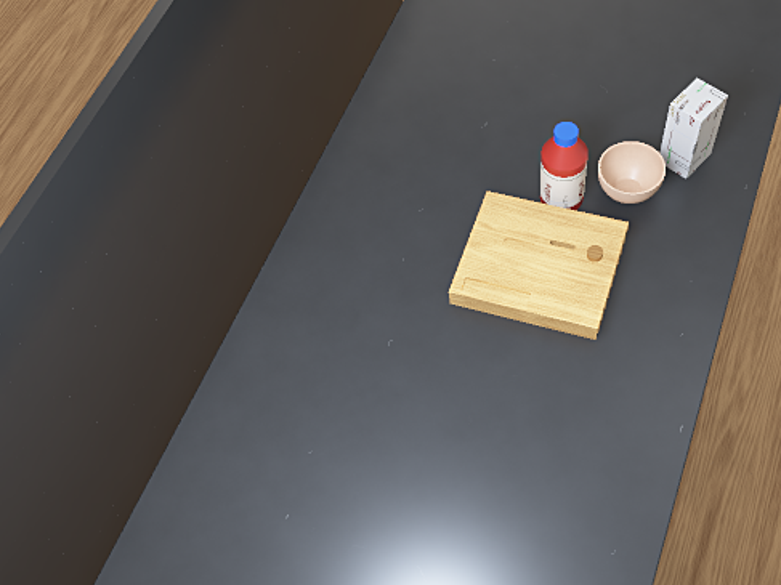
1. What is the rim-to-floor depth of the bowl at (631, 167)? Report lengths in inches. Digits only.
1.8
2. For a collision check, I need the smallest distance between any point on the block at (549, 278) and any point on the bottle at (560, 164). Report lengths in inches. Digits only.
0.3
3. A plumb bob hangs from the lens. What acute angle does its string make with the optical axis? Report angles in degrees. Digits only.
32
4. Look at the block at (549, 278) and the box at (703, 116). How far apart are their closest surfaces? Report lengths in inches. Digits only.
5.0
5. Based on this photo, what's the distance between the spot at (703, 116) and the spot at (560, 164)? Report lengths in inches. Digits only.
7.6
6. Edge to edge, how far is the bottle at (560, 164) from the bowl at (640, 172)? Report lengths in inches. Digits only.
0.7
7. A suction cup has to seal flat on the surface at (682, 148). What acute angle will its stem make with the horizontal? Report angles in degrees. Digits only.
0
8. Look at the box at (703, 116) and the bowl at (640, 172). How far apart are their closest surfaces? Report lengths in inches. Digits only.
0.8
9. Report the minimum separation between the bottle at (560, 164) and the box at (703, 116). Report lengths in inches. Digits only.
4.6
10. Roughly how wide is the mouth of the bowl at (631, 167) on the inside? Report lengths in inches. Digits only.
3.3
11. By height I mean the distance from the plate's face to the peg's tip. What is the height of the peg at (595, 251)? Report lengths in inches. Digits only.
0.3
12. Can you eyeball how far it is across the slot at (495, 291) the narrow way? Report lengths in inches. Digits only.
0.8
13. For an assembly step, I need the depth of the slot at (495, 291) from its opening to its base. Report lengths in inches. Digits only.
0.2
